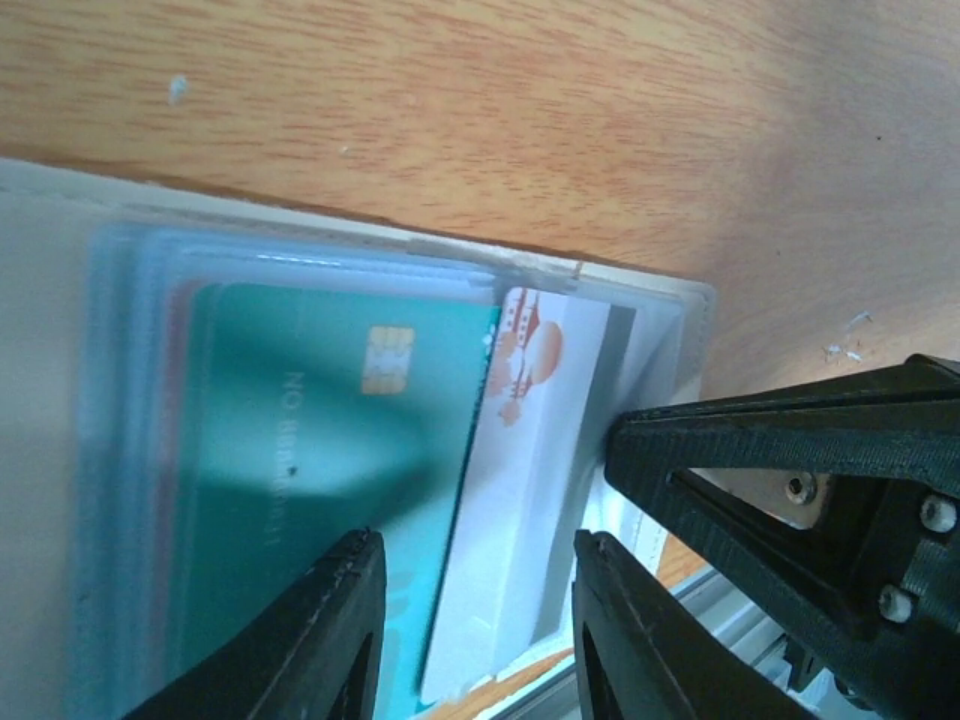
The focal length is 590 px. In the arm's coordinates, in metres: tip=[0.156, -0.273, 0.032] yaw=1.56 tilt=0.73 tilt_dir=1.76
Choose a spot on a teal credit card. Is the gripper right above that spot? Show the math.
Teal credit card: pixel (327, 413)
Where the gripper would land: (394, 499)
Error right in the picture: about -0.012 m
Error up in the picture: about 0.022 m
Picture right, in the arm's axes = (cos(yaw), sin(yaw)) = (cos(1.56), sin(1.56)) = (0.011, 1.000)
Picture up, in the arm's axes = (-sin(yaw), cos(yaw)) = (-1.000, 0.011)
Move = error right * picture right + error up * picture up = -0.012 * (0.011, 1.000) + 0.022 * (-1.000, 0.011) = (-0.022, -0.012) m
New position = tip + move = (0.156, -0.273) + (-0.022, -0.012) = (0.134, -0.285) m
Length of the move = sqrt((-0.022)^2 + (-0.012)^2) = 0.025 m
Lined up (within 0.02 m)? 0.025 >= 0.02, so no
